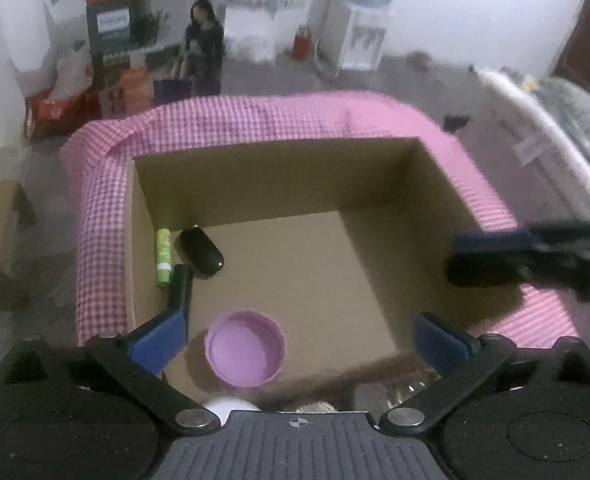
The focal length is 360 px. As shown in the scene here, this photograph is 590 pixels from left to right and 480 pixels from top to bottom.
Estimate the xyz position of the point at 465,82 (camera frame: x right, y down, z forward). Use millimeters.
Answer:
(1059, -979, 1904)

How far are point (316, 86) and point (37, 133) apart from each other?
1176mm

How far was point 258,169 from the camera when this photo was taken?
0.34 m

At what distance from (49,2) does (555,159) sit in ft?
6.14

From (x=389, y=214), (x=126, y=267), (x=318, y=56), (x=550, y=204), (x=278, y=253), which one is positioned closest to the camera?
(x=126, y=267)

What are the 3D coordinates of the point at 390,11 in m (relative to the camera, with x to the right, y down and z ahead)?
(0.464, -1.123, 1.462)

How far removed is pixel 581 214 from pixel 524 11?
2.19 m

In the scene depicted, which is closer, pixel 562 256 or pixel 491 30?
pixel 562 256

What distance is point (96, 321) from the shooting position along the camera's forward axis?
0.982 ft

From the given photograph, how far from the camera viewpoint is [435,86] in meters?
1.76

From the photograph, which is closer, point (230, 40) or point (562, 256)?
point (562, 256)

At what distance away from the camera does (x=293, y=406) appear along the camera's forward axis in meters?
0.25

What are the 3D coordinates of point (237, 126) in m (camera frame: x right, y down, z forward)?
(-0.081, -0.158, 0.483)

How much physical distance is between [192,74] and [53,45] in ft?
2.70

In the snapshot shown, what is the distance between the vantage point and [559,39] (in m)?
1.97

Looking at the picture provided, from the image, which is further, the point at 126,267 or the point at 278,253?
the point at 278,253

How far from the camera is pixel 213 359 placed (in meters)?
0.28

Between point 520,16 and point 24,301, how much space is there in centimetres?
300.9

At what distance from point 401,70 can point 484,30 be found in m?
0.76

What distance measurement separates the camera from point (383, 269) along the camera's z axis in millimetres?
388

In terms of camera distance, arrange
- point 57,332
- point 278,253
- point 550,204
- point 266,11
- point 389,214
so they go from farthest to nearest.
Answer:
point 266,11, point 57,332, point 550,204, point 389,214, point 278,253

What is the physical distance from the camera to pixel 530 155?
631 mm

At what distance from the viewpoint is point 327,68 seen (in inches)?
64.34
